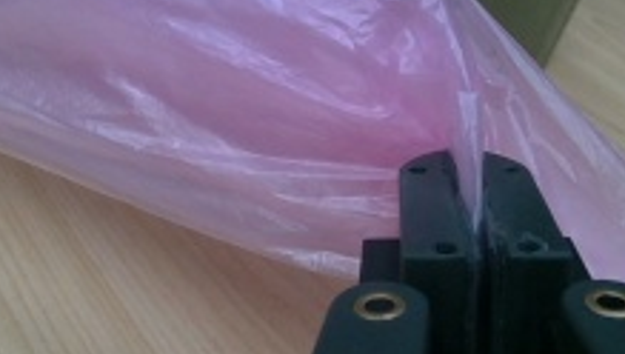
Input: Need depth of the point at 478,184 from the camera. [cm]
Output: Approximately 9.2 cm.
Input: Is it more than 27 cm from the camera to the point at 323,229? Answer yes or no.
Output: no
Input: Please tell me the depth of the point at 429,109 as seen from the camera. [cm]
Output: Around 12.0 cm.
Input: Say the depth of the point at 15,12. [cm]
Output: I'd say 15.4 cm.
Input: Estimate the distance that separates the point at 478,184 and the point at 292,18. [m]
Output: Around 0.059 m.
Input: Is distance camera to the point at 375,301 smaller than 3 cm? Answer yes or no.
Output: no
